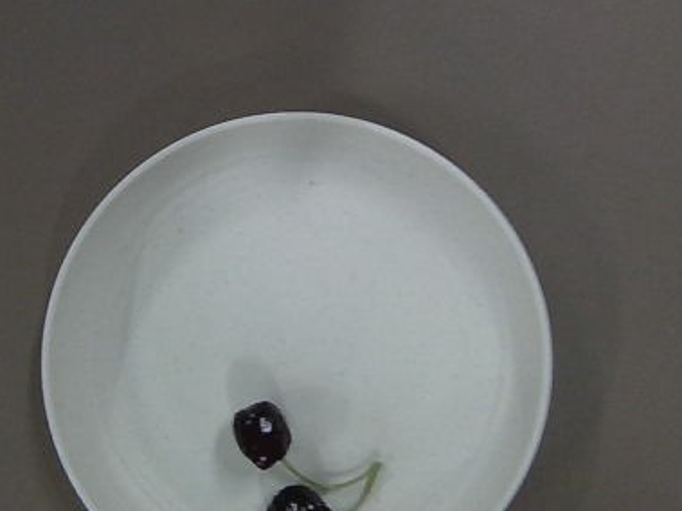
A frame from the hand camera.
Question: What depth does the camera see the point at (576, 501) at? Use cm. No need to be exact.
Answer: Looks like 36 centimetres.

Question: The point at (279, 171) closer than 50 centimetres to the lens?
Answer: Yes.

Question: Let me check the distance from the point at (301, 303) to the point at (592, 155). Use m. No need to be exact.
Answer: Roughly 0.13 metres.

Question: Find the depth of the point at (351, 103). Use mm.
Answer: That's 346 millimetres.

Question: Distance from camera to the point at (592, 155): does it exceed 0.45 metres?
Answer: No.

